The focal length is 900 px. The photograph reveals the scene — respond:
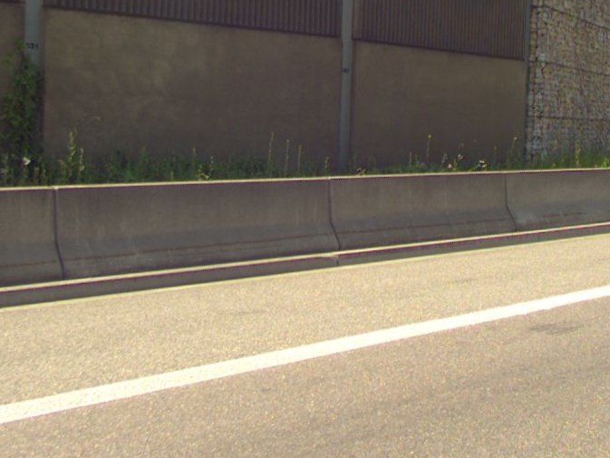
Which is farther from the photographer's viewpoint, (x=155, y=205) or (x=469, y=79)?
(x=469, y=79)

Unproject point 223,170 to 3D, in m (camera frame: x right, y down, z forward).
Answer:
(-1.05, -0.73, 11.56)

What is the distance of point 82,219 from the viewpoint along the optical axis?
28.1ft

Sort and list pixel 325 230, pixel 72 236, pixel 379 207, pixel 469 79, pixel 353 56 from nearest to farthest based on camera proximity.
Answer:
pixel 72 236
pixel 325 230
pixel 379 207
pixel 353 56
pixel 469 79

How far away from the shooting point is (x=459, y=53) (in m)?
15.2

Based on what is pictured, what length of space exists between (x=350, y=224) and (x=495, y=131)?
20.7 ft

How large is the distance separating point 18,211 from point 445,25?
891 centimetres

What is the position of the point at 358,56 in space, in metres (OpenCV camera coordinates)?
(0.81, -2.50, 13.42)

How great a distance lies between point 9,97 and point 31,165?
0.77m

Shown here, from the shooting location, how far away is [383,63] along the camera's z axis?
1385 cm

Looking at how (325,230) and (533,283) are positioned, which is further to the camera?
(325,230)

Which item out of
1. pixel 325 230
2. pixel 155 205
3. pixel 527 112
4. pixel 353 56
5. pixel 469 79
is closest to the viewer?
pixel 155 205

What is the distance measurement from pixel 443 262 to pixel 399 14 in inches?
205

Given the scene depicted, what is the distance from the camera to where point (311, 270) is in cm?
956

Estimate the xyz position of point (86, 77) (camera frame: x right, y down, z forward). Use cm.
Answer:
(-260, -173, 1053)

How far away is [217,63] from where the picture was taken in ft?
38.5

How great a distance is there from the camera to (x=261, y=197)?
999 centimetres

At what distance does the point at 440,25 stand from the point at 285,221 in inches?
237

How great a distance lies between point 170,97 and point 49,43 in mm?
1760

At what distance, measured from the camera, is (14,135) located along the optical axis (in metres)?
9.92

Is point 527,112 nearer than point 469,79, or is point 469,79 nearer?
point 469,79

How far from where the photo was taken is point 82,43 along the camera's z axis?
34.2 ft

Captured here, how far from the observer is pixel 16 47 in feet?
32.0
